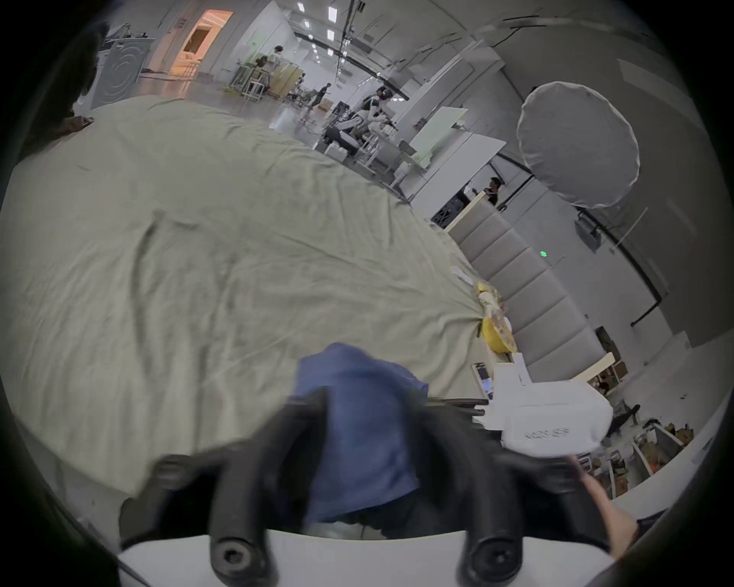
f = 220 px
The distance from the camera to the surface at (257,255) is 0.28 m.
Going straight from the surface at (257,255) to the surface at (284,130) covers 3.76 m.
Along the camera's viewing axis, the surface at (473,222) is 1.19 m out.
